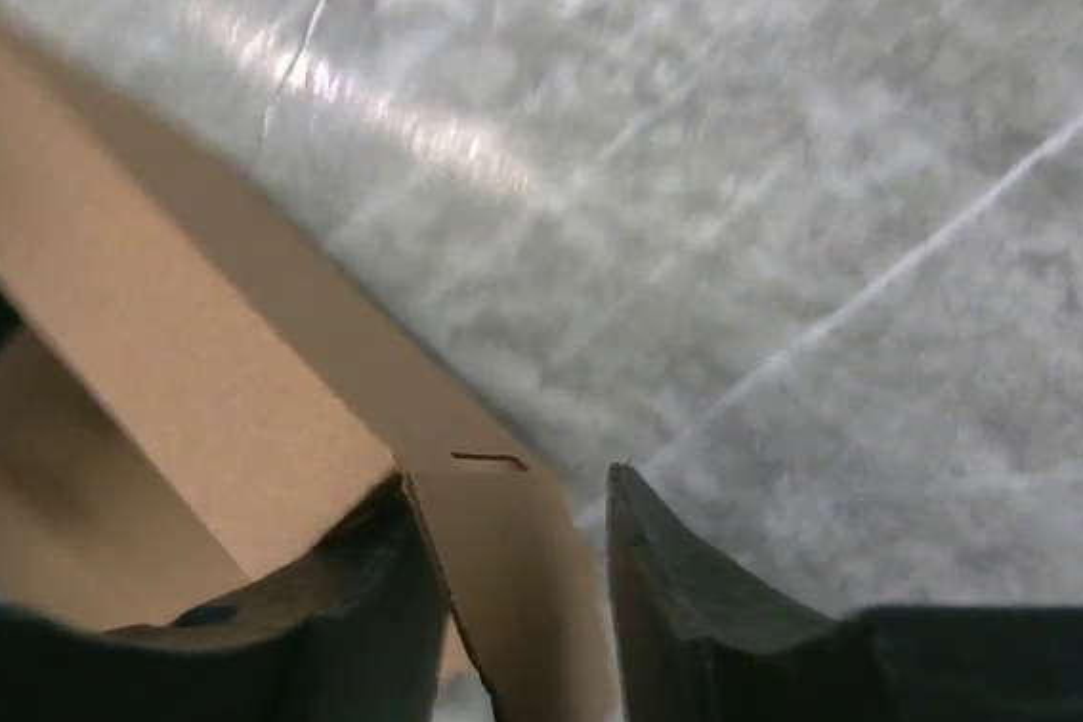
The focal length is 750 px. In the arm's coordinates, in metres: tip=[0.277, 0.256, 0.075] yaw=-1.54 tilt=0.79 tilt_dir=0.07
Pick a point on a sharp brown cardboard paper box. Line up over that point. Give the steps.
Sharp brown cardboard paper box: pixel (209, 398)
Going straight down, the gripper lands at: (550, 436)
Offset right in the image ≈ -0.049 m
Offset up in the image ≈ 0.020 m
Image right, in the arm's axes = (cos(yaw), sin(yaw)) = (cos(-1.54), sin(-1.54)) = (0.031, -1.000)
Image up, in the arm's axes = (-sin(yaw), cos(yaw)) = (1.000, 0.031)
Move = offset right × image right + offset up × image up = -0.049 × (0.031, -1.000) + 0.020 × (1.000, 0.031) = (0.018, 0.050) m
Target = tip + move = (0.277, 0.256) + (0.018, 0.050) = (0.295, 0.306) m
Length of the move = √(0.018² + 0.050²) = 0.053 m
Lined up before moving (within 0.02 m)? 0.053 ≥ 0.02, so no
